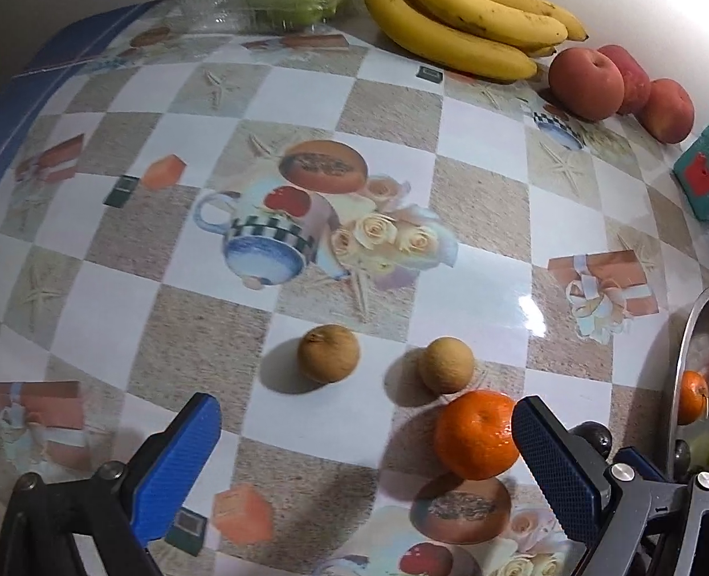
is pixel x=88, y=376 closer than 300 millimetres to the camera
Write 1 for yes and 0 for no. 1
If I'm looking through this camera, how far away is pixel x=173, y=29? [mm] Somewhere near 265 millimetres.
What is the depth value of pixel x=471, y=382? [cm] Roughly 16.2 centimetres from the viewpoint.
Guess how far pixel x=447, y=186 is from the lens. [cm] Pixel x=447, y=186 sits about 20.1 centimetres away.
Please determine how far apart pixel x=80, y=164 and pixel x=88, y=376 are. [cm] They're about 16.2 centimetres apart.
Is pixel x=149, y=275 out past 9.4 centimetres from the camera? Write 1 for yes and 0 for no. 1
